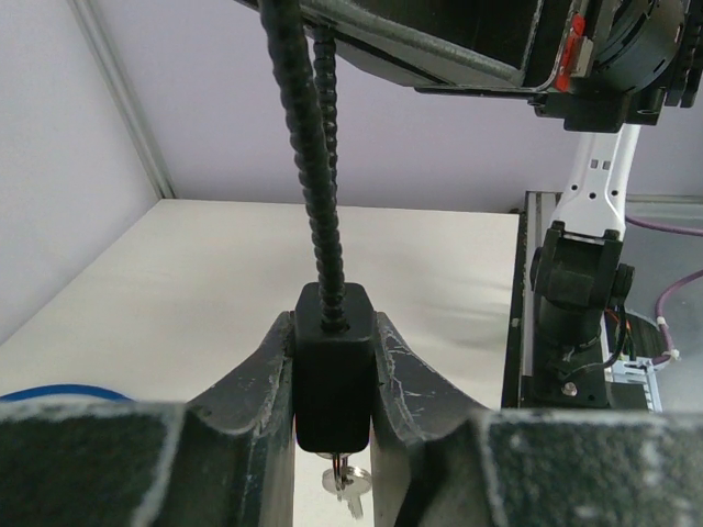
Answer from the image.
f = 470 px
- the spot at pixel (x=653, y=299) distance to camera: 58.0 centimetres
- the spot at pixel (x=417, y=272) depth value: 68.2 centimetres
- the spot at pixel (x=512, y=392) depth: 50.7 centimetres
- the spot at pixel (x=644, y=500) camera depth: 3.2 centimetres
- the spot at pixel (x=378, y=96) camera depth: 75.8 centimetres
- greater camera distance (the spot at pixel (x=627, y=393), the spot at pixel (x=173, y=113)): the spot at pixel (x=173, y=113)
- the spot at pixel (x=653, y=299) → the spot at pixel (x=512, y=392) length: 23.0 centimetres
